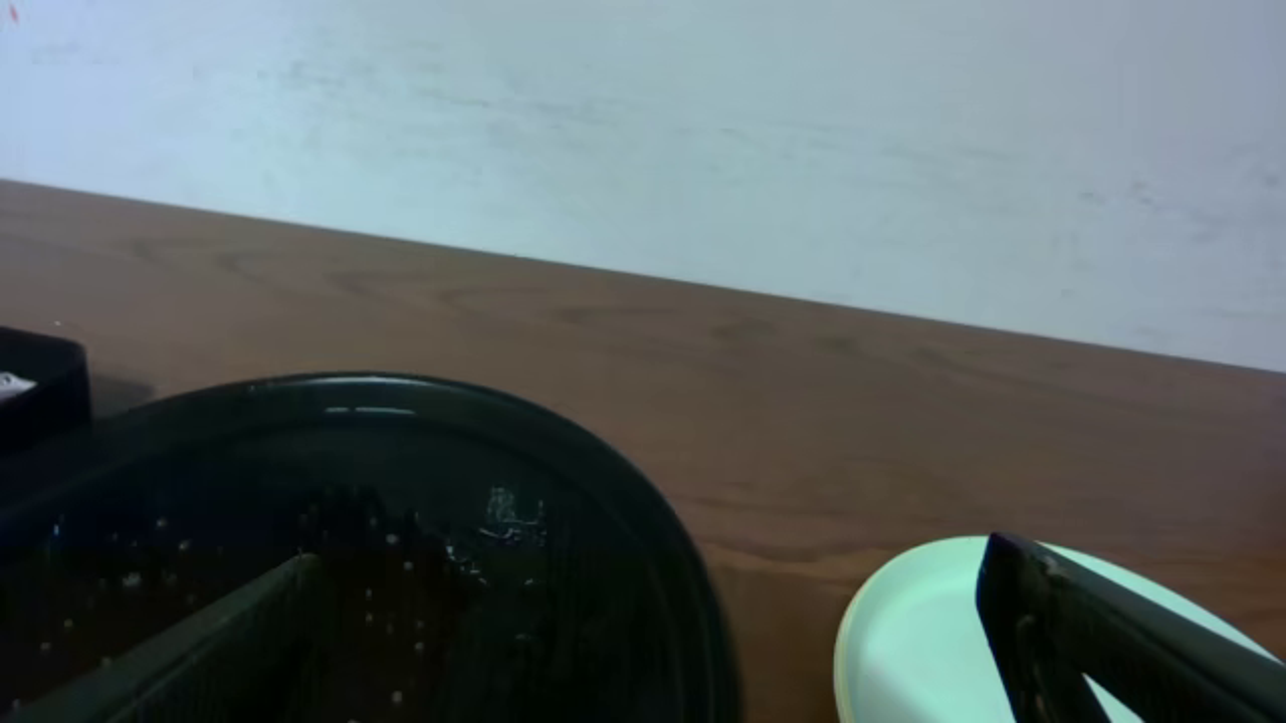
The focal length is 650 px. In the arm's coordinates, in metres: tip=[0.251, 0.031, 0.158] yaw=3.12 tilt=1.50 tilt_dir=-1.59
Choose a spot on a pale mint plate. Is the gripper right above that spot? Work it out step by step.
Pale mint plate: at (925, 643)
Going straight down, the gripper lands: below the picture
Error right in the picture ≈ 0.142 m
Error up in the picture ≈ 0.127 m
Picture right, in the arm's axes = (cos(yaw), sin(yaw)) = (cos(3.12), sin(3.12)) = (-1.000, 0.022)
Picture up, in the arm's axes = (-sin(yaw), cos(yaw)) = (-0.022, -1.000)
Move = error right × picture right + error up × picture up = 0.142 × (-1.000, 0.022) + 0.127 × (-0.022, -1.000) = (-0.145, -0.124) m
Target = tip + move = (0.251, 0.031) + (-0.145, -0.124) = (0.106, -0.093) m
Length of the move = √((-0.145)² + (-0.124)²) = 0.191 m
Lined up (within 0.02 m)? 0.191 ≥ 0.02, so no
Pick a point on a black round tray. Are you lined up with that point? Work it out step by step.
Black round tray: at (623, 543)
Going straight down, the gripper lands: below the picture
Error right in the picture ≈ 0.006 m
Error up in the picture ≈ 0.168 m
Picture right, in the arm's axes = (cos(yaw), sin(yaw)) = (cos(3.12), sin(3.12)) = (-1.000, 0.022)
Picture up, in the arm's axes = (-sin(yaw), cos(yaw)) = (-0.022, -1.000)
Move = error right × picture right + error up × picture up = 0.006 × (-1.000, 0.022) + 0.168 × (-0.022, -1.000) = (-0.010, -0.168) m
Target = tip + move = (0.251, 0.031) + (-0.010, -0.168) = (0.241, -0.137) m
Length of the move = √((-0.010)² + (-0.168)²) = 0.168 m
Lined up (within 0.02 m)? 0.168 ≥ 0.02, so no
